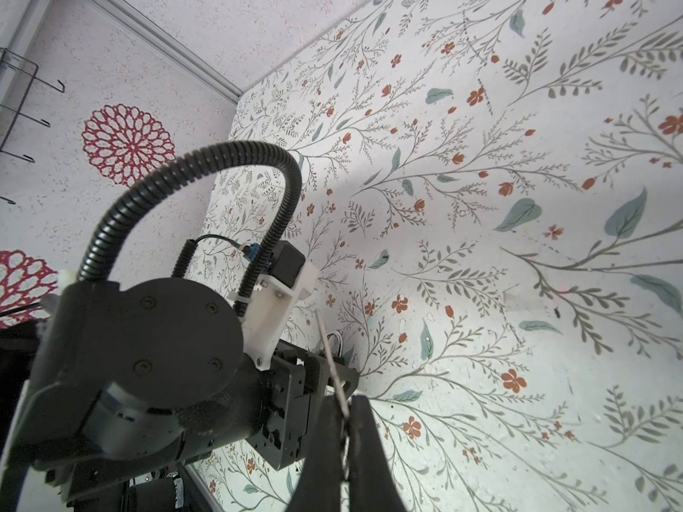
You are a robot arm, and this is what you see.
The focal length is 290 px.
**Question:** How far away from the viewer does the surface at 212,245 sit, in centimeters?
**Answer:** 61.1 cm

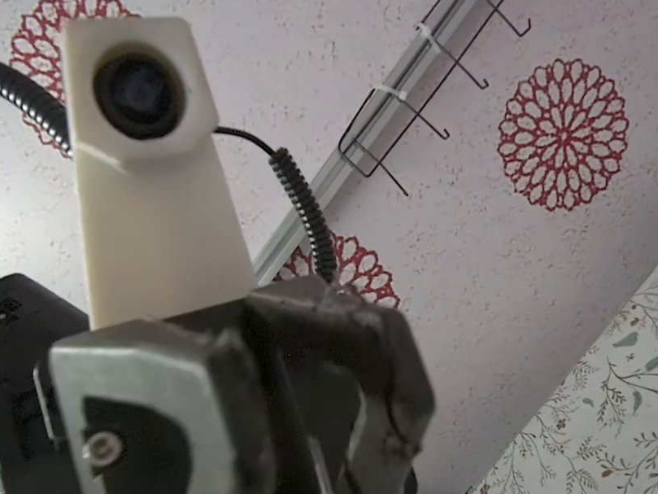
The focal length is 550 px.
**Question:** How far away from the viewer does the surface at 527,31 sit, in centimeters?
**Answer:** 67.4 cm

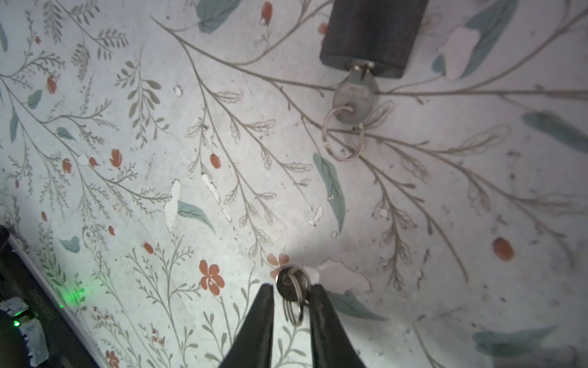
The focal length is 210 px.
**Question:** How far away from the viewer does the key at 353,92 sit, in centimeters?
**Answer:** 8.2 cm

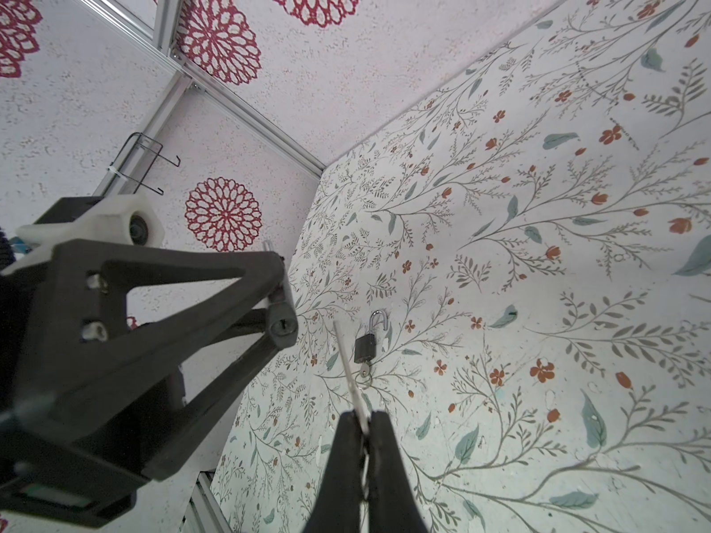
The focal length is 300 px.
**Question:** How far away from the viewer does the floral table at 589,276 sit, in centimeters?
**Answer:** 22.4 cm

